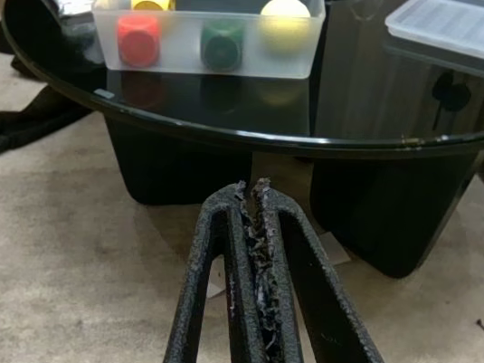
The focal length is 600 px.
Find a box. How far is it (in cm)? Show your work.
Location: (173, 42)
Endpoints: (93, 14), (322, 23)
Size in the image = √((322 − 93)² + (23 − 14)²) = 229 px
Real size ≈ 24.9 cm
Depth = focal length × real size ÷ size in the image = 600 × 24.9 ÷ 229 = 65.2 cm
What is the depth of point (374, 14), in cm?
81.8
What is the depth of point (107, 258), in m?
1.05
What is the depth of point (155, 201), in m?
1.15
